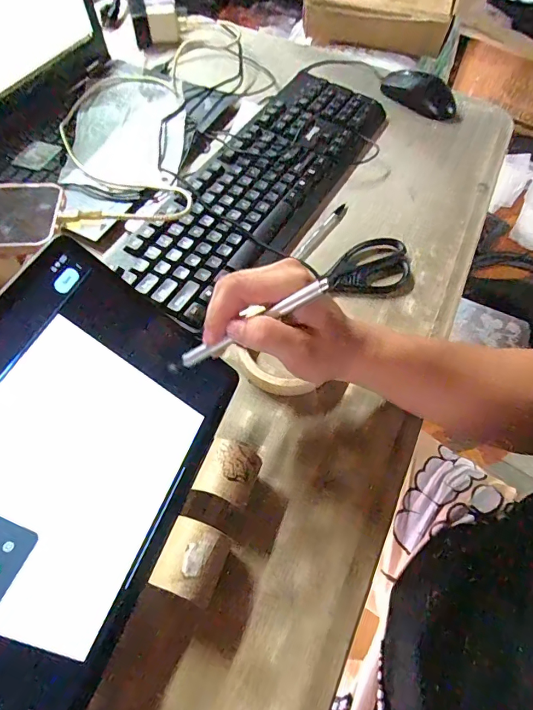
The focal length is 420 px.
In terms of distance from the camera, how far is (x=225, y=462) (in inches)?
11.56

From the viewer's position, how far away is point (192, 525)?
271 mm

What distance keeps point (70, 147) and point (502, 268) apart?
142.1 cm

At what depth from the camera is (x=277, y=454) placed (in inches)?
13.39

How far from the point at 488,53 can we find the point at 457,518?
2054 mm

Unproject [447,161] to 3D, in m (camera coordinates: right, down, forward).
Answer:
(0.244, -0.261, 0.567)

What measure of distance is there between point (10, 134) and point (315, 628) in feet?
2.081

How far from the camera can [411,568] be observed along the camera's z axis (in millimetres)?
468

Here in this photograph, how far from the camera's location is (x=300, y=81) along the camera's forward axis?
590 millimetres

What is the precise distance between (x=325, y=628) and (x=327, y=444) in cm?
12.8

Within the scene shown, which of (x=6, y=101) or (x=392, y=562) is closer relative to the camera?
(x=392, y=562)

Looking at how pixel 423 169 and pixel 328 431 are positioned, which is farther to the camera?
pixel 423 169

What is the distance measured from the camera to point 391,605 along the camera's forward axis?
0.452 meters

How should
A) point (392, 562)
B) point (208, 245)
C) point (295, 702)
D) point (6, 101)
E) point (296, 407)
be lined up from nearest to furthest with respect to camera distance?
point (295, 702)
point (296, 407)
point (208, 245)
point (392, 562)
point (6, 101)

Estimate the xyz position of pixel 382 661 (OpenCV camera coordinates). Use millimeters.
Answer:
(118, 311, 428)

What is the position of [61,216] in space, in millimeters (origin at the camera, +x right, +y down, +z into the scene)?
(-161, -109, 330)

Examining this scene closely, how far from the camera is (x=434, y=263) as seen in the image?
0.454 m

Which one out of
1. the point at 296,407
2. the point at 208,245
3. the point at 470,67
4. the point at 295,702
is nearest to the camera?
the point at 295,702

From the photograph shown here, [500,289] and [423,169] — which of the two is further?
[500,289]

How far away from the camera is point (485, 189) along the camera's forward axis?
0.530 m

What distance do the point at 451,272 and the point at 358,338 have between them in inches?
8.72

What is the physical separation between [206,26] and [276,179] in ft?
1.332

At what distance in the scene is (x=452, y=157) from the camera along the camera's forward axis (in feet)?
1.861
